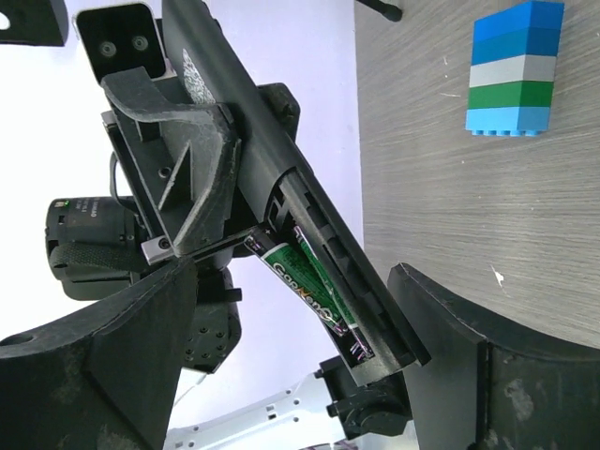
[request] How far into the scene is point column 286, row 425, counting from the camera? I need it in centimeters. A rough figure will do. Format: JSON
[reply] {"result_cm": 42}
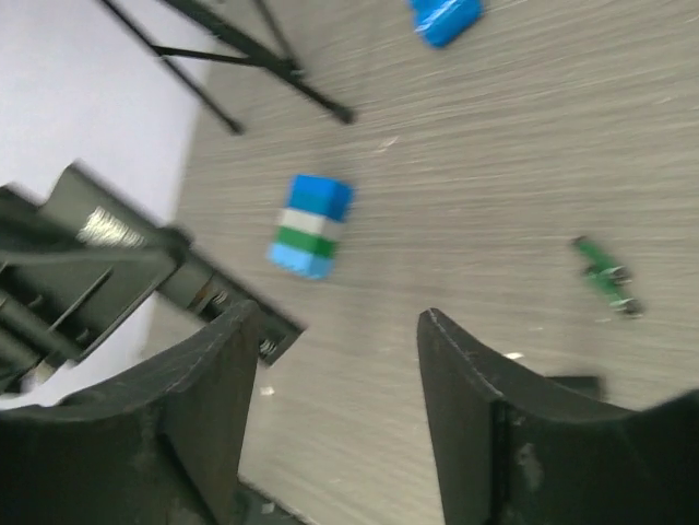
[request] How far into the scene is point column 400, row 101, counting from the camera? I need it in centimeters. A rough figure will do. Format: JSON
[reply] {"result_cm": 47}
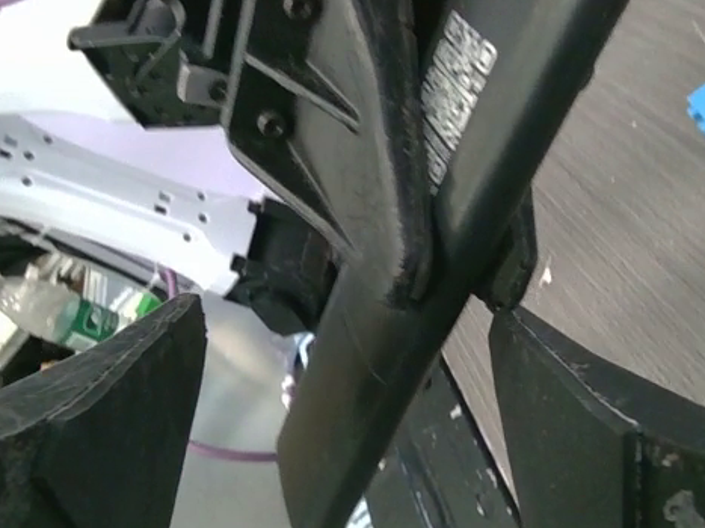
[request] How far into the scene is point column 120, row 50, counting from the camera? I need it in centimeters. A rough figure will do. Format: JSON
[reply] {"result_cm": 27}
